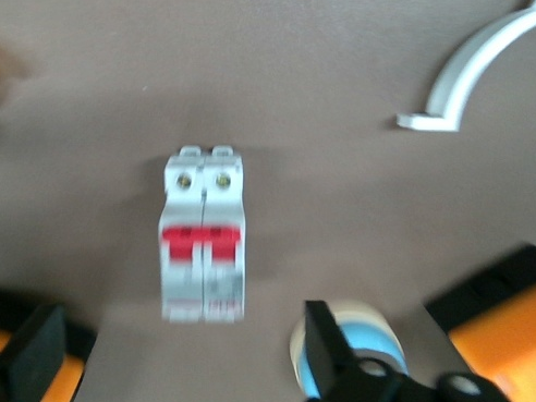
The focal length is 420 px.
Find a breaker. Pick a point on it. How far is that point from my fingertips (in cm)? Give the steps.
Where the fingertips would meet: at (184, 311), depth ≈ 16.4 cm
Breaker: at (203, 218), depth ≈ 17.6 cm
Forward = object depth − fingertip depth = 17.6 − 16.4 = 1.2 cm
Right of the fingertips ≈ 0.7 cm
Down from the fingertips ≈ -3.4 cm
Straight-line distance = √(forward² + right² + down²) = √(1.2² + 0.7² + (-3.4)²) = 3.7 cm
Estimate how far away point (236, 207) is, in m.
0.184
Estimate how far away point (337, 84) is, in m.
0.220
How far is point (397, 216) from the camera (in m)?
0.236
